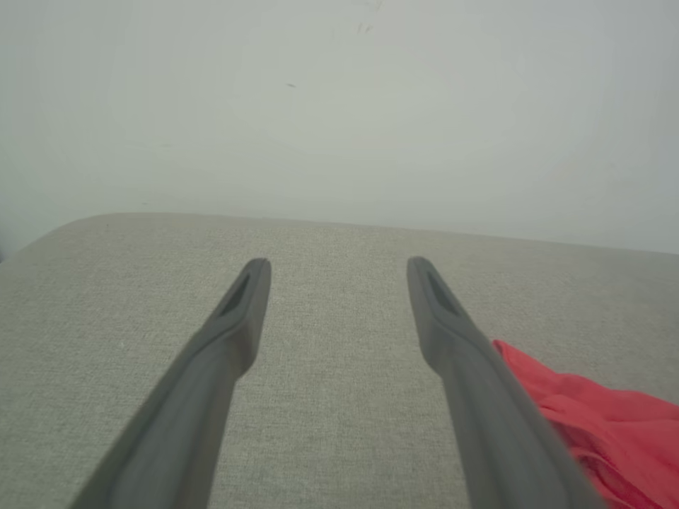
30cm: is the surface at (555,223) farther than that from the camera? Yes
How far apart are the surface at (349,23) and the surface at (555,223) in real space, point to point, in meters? About 0.544m apart.
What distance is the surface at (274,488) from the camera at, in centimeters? Maybe 19.6cm.
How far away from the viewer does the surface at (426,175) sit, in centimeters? Roughly 63.5cm from the viewpoint.
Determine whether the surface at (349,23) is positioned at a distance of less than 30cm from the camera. No
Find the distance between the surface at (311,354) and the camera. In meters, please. It's 0.276m away.
